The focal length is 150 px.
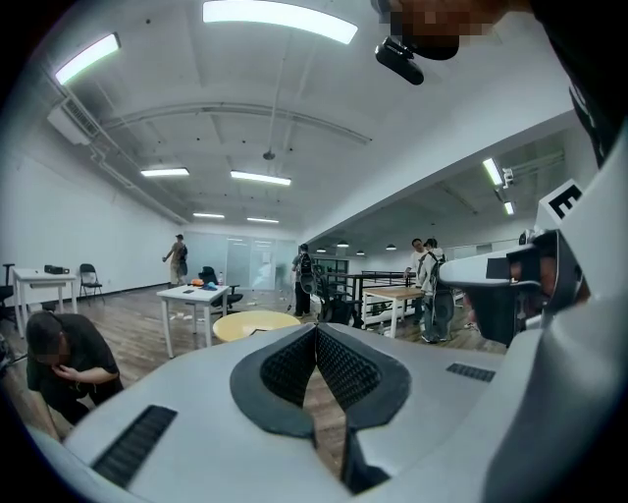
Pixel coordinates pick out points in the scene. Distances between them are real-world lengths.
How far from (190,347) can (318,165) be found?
4354 mm

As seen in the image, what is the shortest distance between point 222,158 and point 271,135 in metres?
2.131

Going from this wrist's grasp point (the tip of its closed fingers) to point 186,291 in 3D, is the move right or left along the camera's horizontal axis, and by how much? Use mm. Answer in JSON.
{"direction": "left", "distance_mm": 1482}

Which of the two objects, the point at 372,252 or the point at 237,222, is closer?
the point at 237,222

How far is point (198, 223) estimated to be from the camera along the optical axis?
5.160m

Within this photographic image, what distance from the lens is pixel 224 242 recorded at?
544.5cm

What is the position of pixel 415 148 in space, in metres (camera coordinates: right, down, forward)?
(1.276, -1.309, 1.455)

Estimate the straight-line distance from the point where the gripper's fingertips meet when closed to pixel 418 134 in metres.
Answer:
2.406

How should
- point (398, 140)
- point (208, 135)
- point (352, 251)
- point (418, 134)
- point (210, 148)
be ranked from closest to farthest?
1. point (418, 134)
2. point (398, 140)
3. point (208, 135)
4. point (210, 148)
5. point (352, 251)

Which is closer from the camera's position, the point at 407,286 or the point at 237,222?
the point at 407,286

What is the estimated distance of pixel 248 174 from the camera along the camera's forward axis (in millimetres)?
2547

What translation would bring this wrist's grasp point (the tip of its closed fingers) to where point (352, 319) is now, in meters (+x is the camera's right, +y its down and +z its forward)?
(0.458, 0.797, 1.614)

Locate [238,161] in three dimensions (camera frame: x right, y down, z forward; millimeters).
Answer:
(-1952, -2304, 3221)

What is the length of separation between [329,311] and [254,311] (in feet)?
3.080

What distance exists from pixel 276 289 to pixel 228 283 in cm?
194.5

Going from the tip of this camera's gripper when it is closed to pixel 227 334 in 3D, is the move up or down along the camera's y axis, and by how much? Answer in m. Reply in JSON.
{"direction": "down", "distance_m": 0.434}

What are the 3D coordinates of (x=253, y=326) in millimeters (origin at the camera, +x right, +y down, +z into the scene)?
(-417, 511, 903)

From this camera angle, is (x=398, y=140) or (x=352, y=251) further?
(x=352, y=251)

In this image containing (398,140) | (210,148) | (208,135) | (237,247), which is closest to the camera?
(398,140)

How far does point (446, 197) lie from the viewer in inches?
149.49

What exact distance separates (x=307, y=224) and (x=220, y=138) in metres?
4.100

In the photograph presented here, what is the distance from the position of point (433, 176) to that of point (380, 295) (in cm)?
180.3

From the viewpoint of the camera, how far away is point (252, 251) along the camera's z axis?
5.773m

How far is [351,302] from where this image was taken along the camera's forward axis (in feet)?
5.612

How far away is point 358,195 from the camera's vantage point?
2.659 m

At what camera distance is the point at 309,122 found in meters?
1.985

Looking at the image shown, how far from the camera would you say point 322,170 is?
3.673m
